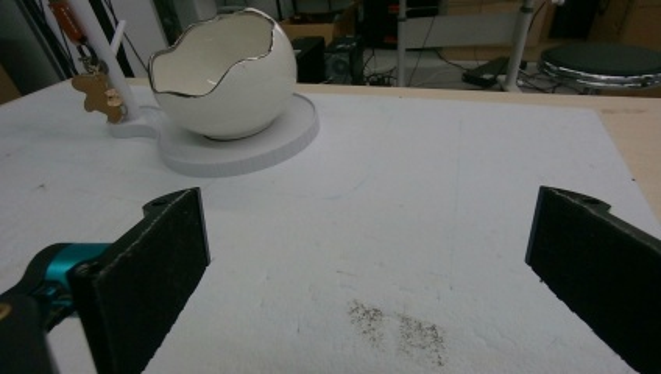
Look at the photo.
The width across the white eggshell-shaped bowl located at [205, 81] works out to 0.125 m.
The depth of the white eggshell-shaped bowl located at [205, 81] is 0.358 m.
